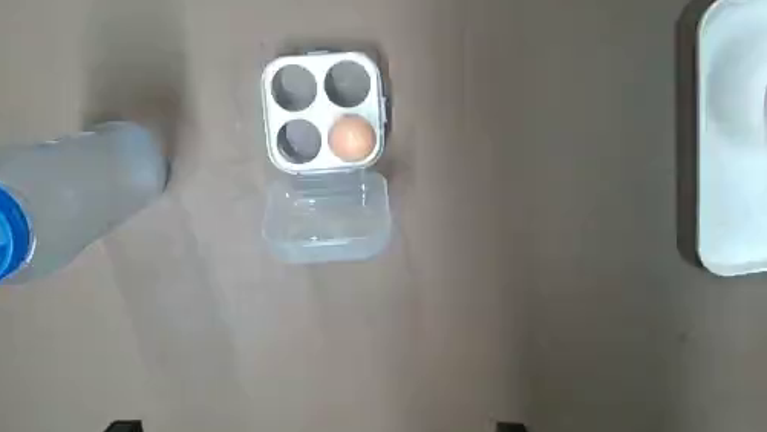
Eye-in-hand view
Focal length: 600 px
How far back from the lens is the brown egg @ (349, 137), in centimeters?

50.6 centimetres.

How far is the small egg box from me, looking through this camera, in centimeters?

52.7 centimetres.

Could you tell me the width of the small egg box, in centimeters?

10.6 centimetres.

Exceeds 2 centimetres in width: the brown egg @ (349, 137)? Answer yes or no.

Yes.

